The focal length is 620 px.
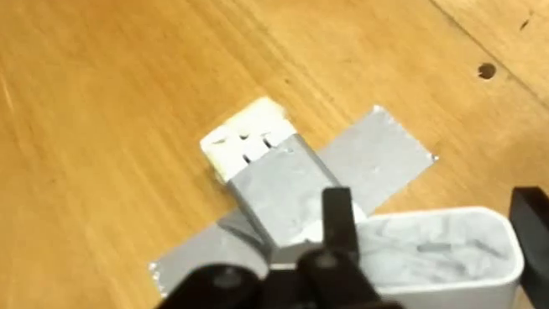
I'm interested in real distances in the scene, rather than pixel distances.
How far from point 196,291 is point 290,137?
0.654 ft

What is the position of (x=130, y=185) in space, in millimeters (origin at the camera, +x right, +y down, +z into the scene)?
(-81, 18, 361)

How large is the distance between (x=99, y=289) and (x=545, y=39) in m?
0.272

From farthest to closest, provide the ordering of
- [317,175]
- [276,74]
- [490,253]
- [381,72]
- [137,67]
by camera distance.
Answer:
1. [137,67]
2. [276,74]
3. [381,72]
4. [317,175]
5. [490,253]

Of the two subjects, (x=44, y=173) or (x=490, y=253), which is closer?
(x=490, y=253)

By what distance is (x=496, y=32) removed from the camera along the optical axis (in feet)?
1.094

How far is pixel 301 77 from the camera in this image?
0.360 m

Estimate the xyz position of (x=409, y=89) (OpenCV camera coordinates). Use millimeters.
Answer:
(74, -35, 334)

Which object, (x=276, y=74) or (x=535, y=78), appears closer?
(x=535, y=78)

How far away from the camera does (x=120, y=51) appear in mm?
414

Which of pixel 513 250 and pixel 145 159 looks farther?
pixel 145 159

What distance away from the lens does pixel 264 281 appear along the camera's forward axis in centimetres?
12.5

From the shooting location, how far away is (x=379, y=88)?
340mm

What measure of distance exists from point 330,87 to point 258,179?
0.262 ft

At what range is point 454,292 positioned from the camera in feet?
0.458

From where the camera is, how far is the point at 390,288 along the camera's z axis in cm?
14.0

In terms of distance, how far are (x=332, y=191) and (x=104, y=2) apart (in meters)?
0.328

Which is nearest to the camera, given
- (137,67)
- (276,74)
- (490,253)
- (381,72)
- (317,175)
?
(490,253)

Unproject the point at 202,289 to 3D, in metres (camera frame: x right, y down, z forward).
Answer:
(-0.013, 0.025, 0.113)

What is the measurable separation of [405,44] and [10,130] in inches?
9.90

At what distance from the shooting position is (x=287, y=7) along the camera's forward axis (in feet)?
1.275

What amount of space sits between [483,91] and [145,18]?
0.225m

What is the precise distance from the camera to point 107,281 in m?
0.335
